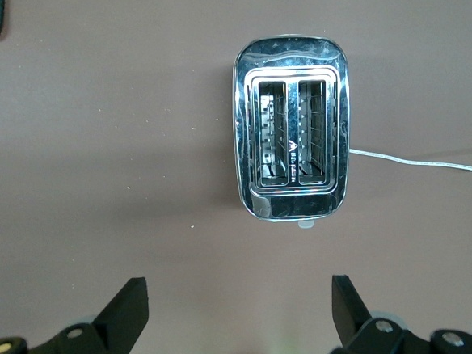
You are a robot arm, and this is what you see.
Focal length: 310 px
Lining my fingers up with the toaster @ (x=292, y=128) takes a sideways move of 5.5 cm to the right.
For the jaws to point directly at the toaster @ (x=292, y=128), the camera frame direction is up.
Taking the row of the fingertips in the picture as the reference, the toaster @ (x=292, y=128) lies above it.
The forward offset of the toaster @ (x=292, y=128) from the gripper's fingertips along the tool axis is 25.8 cm.
